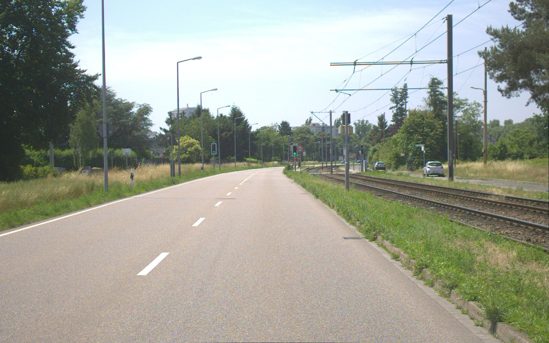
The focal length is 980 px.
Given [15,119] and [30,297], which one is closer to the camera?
[30,297]

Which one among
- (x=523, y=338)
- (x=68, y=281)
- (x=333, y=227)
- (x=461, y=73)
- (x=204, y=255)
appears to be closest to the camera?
(x=523, y=338)

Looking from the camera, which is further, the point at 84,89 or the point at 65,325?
the point at 84,89

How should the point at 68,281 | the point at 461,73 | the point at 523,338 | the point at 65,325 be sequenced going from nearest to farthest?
the point at 523,338, the point at 65,325, the point at 68,281, the point at 461,73

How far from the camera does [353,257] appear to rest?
14481 mm

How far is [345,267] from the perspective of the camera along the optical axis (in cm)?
1316

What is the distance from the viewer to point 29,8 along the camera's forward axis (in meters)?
64.3

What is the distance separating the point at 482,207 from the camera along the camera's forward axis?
31869 mm

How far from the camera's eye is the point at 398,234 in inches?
639

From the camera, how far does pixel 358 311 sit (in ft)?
31.2

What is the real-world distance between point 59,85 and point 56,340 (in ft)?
191

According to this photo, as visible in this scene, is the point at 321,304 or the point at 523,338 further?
the point at 321,304

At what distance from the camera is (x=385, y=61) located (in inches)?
2368

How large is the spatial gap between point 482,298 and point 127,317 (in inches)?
133

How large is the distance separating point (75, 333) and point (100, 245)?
7952 mm

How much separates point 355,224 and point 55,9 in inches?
1921

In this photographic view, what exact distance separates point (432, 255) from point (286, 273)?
1.98 meters

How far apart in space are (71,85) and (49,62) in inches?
81.6

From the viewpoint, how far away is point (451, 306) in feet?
32.1

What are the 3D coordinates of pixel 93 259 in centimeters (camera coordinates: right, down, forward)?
(-261, 131, 1423)

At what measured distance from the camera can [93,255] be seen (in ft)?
47.9

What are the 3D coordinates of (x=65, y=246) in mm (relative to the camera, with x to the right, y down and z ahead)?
(-3367, 1266, 15944)

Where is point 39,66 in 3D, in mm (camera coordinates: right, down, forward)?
(-15328, -6649, 64272)
